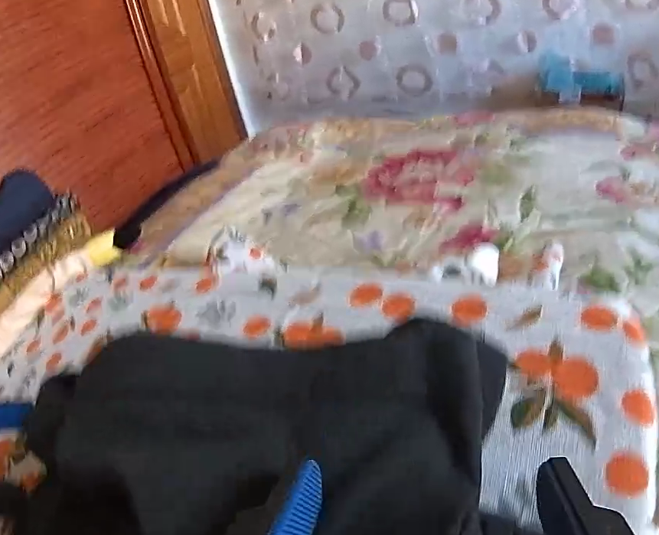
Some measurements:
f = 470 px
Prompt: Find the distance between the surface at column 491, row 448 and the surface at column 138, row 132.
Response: 124.5 centimetres

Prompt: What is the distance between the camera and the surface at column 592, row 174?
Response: 79.4 centimetres

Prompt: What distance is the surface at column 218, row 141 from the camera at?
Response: 212.3 centimetres

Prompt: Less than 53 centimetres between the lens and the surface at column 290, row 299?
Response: yes

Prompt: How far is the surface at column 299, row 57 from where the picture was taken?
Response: 195.3 centimetres

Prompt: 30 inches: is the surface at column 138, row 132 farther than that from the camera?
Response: yes

